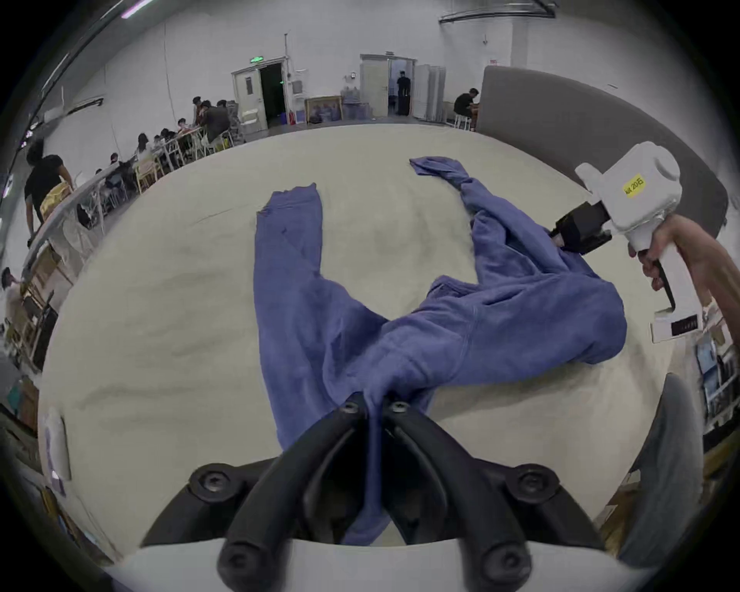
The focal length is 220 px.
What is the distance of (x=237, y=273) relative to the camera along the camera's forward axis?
0.727 ft

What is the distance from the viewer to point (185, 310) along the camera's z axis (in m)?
0.187

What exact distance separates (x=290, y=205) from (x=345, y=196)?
90 millimetres

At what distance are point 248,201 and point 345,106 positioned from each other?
621.5 cm

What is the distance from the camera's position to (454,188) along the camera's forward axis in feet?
1.204

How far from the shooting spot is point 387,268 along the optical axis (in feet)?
0.738

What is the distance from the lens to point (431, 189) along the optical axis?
0.358 metres

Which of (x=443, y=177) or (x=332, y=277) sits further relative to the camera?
(x=443, y=177)

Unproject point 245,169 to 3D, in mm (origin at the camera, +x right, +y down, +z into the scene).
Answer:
(-357, -367, 494)

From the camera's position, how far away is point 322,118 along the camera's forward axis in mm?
4401

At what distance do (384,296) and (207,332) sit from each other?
17.6cm

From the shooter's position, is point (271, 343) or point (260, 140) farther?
point (260, 140)

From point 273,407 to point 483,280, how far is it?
0.225 metres

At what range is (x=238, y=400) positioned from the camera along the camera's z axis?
0.449ft

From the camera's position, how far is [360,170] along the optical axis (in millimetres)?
413

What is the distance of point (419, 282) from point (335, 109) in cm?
650.0

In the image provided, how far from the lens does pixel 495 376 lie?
141 mm

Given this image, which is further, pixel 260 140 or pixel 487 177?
pixel 260 140

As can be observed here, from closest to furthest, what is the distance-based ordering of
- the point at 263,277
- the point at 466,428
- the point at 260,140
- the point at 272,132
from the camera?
1. the point at 466,428
2. the point at 263,277
3. the point at 260,140
4. the point at 272,132

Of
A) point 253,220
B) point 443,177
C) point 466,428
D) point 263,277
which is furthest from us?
point 443,177

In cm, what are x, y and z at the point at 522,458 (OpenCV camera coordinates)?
(11.3, 11.9, 10.7)

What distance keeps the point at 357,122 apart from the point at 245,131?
3034mm

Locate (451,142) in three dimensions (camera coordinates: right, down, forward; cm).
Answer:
(32.5, -61.6, 69.6)
